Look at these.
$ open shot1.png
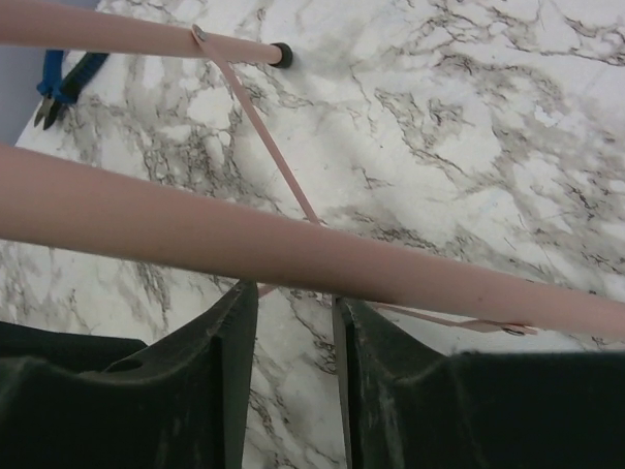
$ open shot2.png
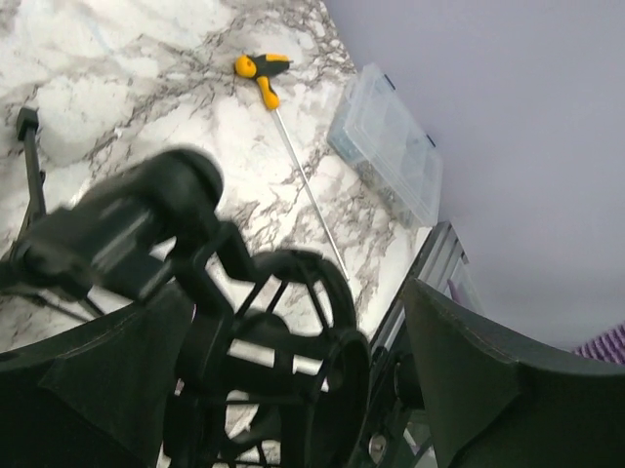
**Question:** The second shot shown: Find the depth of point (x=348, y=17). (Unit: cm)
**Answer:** around 55 centimeters

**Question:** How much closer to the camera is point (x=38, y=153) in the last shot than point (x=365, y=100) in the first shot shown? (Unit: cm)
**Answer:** 6 centimeters

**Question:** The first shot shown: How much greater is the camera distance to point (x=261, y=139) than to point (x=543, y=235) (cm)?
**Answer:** around 10 centimeters

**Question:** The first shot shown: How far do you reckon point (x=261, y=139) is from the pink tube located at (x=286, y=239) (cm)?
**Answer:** around 25 centimeters

